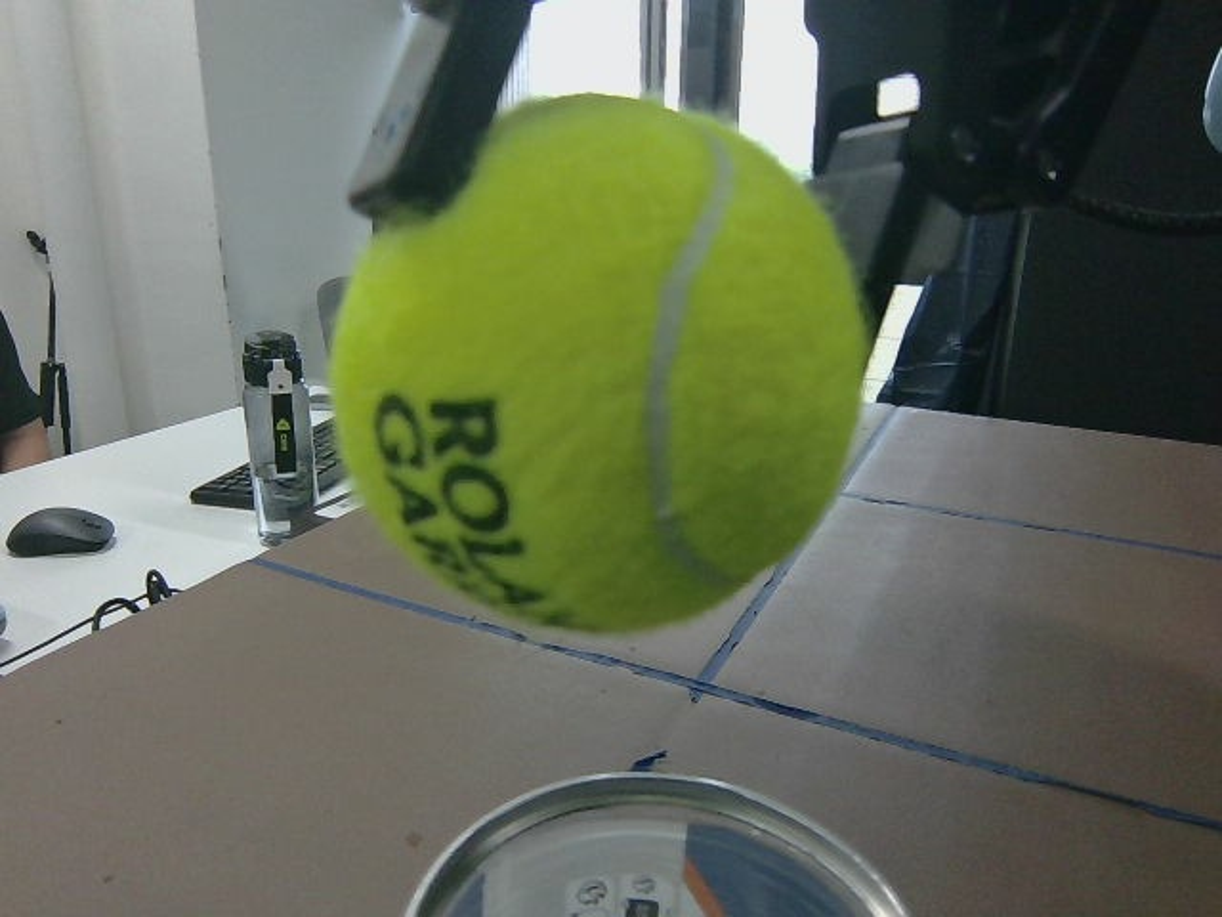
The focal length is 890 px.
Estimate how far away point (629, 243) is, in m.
0.12
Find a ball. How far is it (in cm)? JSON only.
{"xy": [596, 363], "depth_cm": 11.9}
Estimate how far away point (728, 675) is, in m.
0.58
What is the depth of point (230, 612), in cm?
65.8
